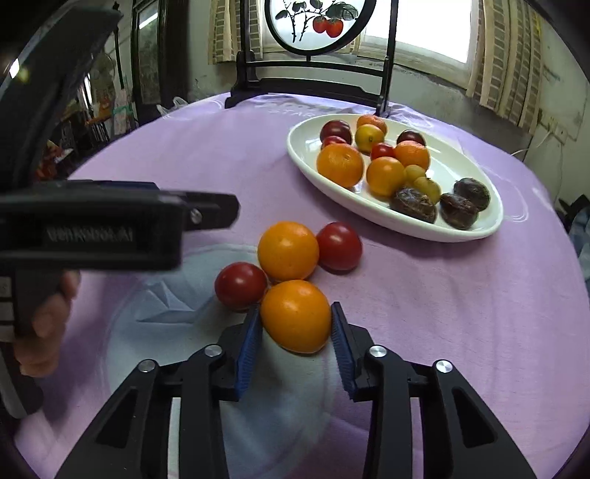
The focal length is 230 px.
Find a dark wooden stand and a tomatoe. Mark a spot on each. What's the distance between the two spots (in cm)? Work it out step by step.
Dark wooden stand: at (310, 81), depth ≈ 39.6 cm
Tomatoe: at (240, 286), depth ≈ 11.8 cm
Difference across the image ≈ 39.4 cm
Depth difference = 39.6 − 11.8 = 27.8 cm
Total distance = √(difference across the image² + depth difference²) = √(39.4² + 27.8²) = 48.2 cm
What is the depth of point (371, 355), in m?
0.075
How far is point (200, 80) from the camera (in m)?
1.121
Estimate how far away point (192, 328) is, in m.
0.123
